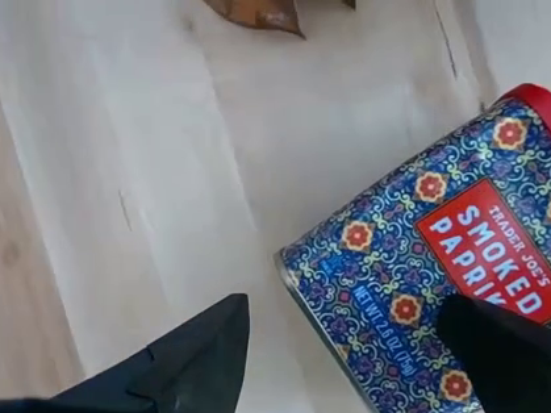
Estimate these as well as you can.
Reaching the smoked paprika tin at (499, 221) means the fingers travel 4 cm right, 2 cm up and 0 cm forward.
